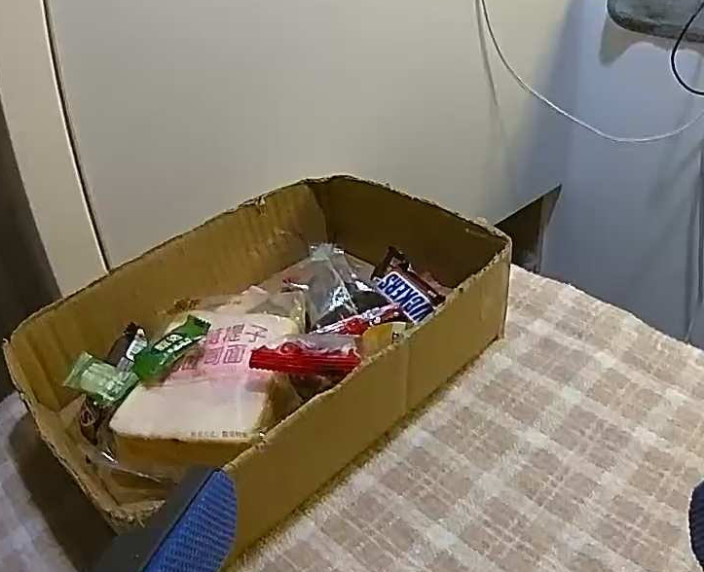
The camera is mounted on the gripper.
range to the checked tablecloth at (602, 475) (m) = 0.263
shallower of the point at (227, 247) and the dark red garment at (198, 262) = Not found.
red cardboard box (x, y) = Not in view.
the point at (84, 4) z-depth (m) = 0.308
